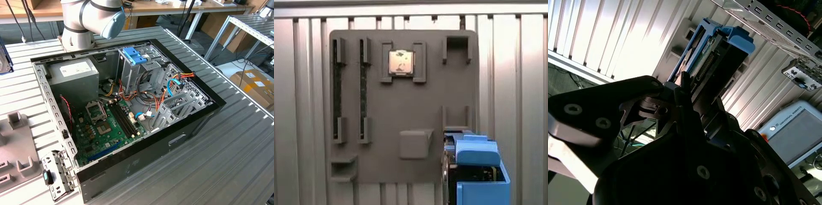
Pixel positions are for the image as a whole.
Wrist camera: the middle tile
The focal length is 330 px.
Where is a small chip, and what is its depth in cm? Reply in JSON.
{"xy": [402, 62], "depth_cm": 44.7}
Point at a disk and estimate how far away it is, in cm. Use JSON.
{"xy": [480, 198], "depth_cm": 11.7}
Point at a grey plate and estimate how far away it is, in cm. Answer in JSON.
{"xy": [377, 145], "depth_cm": 46.4}
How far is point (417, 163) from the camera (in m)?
0.467
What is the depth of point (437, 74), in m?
0.459
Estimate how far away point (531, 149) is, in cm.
47.2
